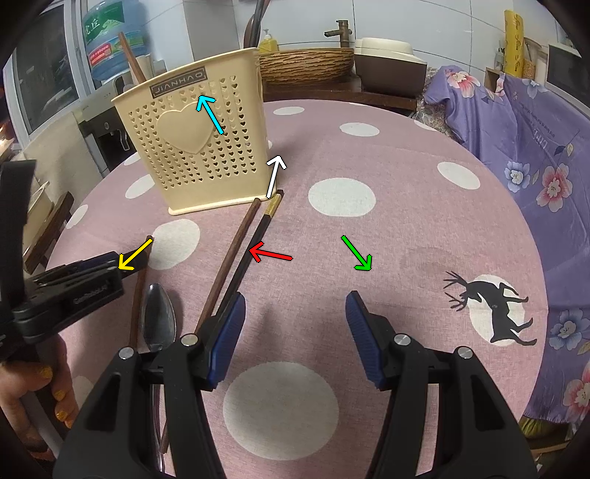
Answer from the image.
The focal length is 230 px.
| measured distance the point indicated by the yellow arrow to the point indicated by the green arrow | 197 mm. |
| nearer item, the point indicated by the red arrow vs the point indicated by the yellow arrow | The point indicated by the yellow arrow. |
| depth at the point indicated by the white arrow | 304 mm. |
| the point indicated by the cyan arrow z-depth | 149 mm. |
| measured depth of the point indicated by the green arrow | 172 mm. |
